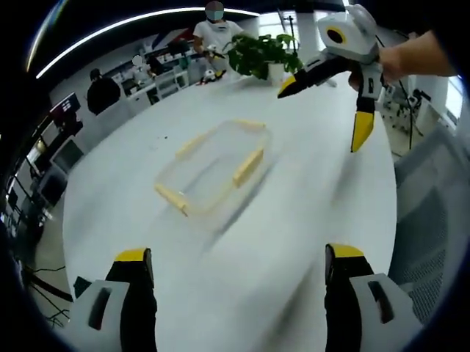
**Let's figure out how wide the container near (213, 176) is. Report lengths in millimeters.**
That'd be about 130mm.

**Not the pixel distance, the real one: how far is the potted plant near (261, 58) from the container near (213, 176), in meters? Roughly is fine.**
About 0.59m apart.

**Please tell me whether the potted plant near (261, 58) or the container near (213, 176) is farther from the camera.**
the potted plant

